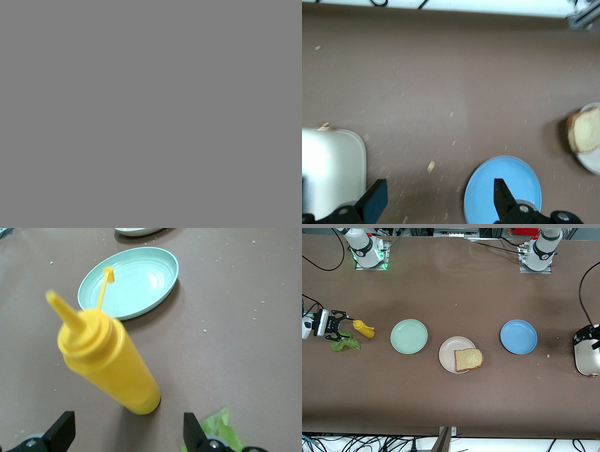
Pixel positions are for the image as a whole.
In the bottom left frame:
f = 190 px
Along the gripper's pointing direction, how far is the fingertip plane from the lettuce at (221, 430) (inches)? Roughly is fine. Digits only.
1
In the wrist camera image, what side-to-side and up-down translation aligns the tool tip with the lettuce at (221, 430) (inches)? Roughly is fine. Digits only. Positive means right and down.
4, 1
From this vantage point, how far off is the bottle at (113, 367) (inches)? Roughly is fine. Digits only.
5
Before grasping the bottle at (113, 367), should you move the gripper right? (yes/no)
No.
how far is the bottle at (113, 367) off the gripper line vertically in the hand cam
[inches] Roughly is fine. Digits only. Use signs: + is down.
-2
